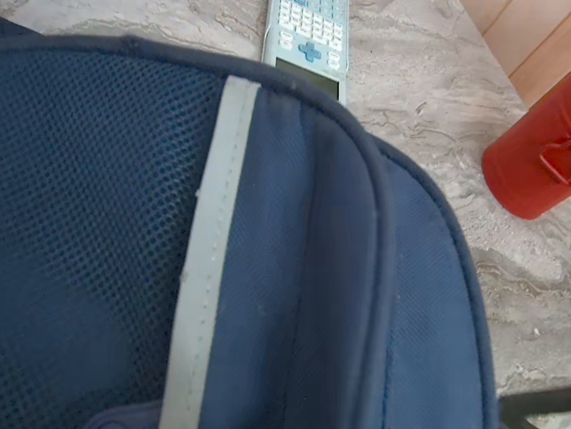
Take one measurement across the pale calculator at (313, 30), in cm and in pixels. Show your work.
Actual size ≈ 8.0 cm
Endpoints: (267, 25), (348, 35)
Size in pixels = √((348 - 267)² + (35 - 25)²) = 82 px
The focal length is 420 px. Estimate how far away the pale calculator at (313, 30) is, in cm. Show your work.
Distance from the camera = focal length · actual size / size in pixels = 420 · 8.0 / 82 = 41.0 cm
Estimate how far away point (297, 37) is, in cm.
38.1
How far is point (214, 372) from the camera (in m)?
0.10
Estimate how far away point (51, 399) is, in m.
0.10
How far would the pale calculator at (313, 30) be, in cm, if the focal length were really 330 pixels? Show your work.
Distance from the camera = focal length · actual size / size in pixels = 330 · 8.0 / 82 = 32.2 cm
